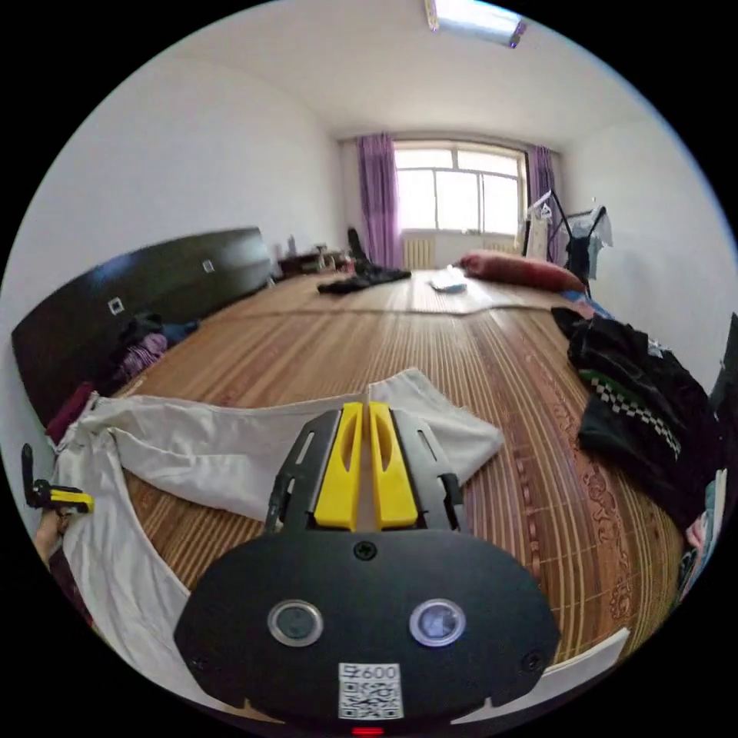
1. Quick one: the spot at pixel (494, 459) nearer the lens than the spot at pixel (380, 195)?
yes
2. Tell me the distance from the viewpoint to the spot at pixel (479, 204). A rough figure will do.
approximately 280 centimeters
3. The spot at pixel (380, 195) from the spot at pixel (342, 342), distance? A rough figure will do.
approximately 390 centimeters
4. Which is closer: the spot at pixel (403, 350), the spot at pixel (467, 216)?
the spot at pixel (403, 350)
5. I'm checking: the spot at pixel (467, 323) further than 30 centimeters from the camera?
yes
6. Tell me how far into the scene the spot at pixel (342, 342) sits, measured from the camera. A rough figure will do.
approximately 55 centimeters
